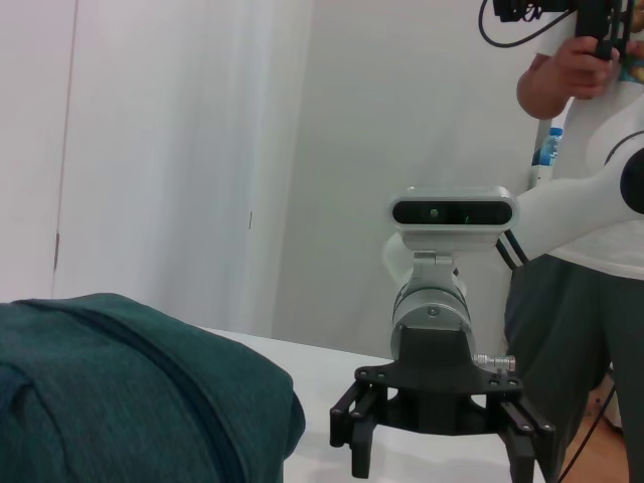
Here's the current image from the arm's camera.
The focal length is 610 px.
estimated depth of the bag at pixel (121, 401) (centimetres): 22.2
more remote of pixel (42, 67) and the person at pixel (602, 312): person at pixel (602, 312)
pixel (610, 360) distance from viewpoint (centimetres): 123.4
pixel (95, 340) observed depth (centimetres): 26.6
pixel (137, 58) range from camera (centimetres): 85.4
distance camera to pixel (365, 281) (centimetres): 189.0
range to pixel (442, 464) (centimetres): 61.7
